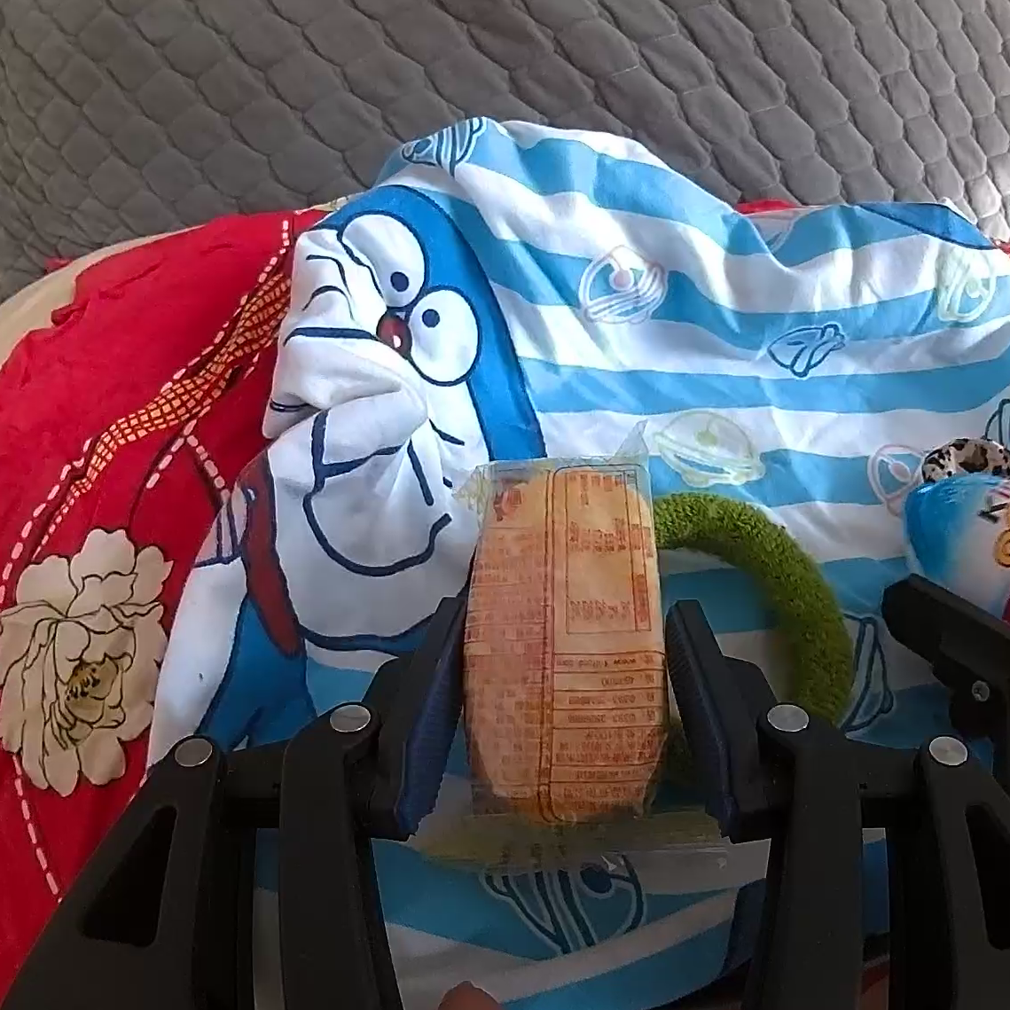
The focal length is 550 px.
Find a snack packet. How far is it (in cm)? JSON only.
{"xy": [564, 627], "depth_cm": 10.1}
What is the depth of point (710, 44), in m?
0.330
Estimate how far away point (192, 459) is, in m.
0.164
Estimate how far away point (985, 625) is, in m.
0.091
